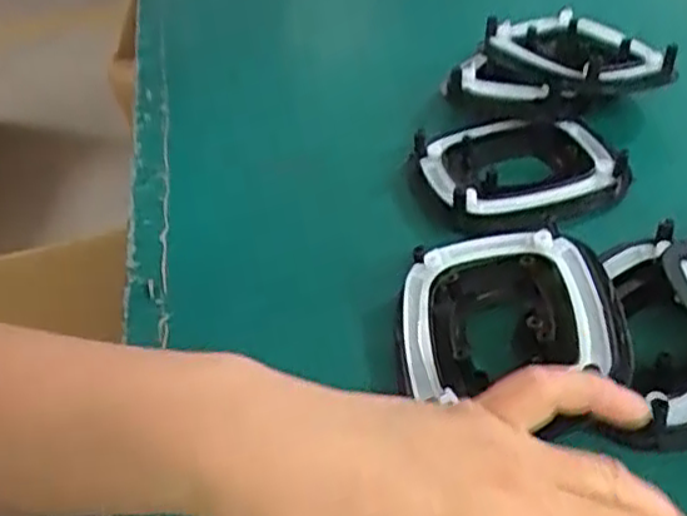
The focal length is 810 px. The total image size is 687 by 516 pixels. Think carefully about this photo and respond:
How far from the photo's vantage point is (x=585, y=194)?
414 millimetres

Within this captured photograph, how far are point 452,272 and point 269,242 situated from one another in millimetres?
321

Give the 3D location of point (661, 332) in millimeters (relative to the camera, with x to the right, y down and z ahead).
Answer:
(140, 33, 353)

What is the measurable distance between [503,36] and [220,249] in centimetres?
29.1

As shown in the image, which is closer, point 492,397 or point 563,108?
point 492,397

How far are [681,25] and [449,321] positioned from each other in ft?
1.137

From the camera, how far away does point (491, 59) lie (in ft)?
1.608

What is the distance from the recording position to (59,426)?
28.9cm

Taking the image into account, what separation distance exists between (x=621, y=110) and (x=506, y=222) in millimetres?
123

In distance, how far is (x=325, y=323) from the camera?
0.774 meters

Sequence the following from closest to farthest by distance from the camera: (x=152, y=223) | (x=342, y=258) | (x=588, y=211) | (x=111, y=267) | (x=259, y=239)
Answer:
(x=588, y=211)
(x=152, y=223)
(x=259, y=239)
(x=342, y=258)
(x=111, y=267)

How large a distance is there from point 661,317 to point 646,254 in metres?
0.032

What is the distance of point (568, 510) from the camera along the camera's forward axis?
0.747ft

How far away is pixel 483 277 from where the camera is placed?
0.366 m

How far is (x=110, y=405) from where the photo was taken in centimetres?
28.2

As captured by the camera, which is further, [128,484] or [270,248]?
[270,248]

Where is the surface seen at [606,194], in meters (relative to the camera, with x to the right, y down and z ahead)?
(0.136, -0.033, 0.415)

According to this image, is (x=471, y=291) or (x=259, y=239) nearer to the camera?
(x=471, y=291)

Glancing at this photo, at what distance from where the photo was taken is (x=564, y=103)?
1.499ft

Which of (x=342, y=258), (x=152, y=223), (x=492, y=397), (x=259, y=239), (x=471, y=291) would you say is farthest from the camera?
(x=342, y=258)

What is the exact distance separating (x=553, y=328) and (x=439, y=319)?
0.184 ft

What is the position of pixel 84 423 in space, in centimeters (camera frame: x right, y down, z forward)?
(-9.1, 5.8, 28.6)

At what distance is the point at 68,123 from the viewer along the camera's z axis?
2.535 meters
